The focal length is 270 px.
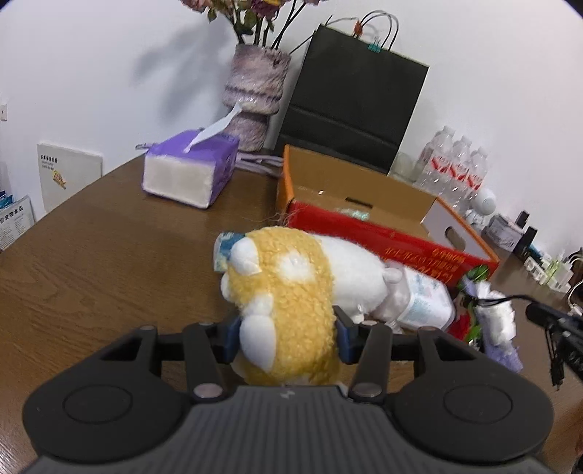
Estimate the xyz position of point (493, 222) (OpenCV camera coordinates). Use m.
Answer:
(0.662, -0.071, 0.695)

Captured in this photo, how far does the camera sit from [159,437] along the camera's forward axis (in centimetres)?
4.0

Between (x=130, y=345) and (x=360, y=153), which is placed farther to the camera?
(x=360, y=153)

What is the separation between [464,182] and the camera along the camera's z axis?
24.12 inches

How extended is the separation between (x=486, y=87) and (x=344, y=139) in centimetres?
47.5

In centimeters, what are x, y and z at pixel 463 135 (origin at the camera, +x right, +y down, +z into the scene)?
(48.2, -30.3, 59.5)

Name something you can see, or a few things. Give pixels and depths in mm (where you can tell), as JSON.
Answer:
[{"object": "black paper bag", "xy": [350, 109], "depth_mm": 514}, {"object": "red cardboard box", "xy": [383, 240], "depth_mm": 284}, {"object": "purple tissue box", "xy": [190, 171], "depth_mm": 313}, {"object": "blue packet", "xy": [224, 248]}, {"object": "flower vase", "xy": [255, 98], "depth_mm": 511}, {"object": "purple pouch", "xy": [499, 328]}]

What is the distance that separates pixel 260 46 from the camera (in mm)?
443

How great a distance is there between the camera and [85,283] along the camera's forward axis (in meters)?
0.193

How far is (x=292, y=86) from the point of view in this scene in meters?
0.572

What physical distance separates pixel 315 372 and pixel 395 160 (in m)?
0.648

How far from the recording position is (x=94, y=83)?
595mm

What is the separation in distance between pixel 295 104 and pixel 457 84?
17.76 inches

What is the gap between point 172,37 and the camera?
0.530 meters

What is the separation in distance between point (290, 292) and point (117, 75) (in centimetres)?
88.2

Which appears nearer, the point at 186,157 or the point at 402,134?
the point at 186,157

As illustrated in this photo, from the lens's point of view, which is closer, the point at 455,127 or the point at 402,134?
the point at 402,134

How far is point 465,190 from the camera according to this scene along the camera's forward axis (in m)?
0.626
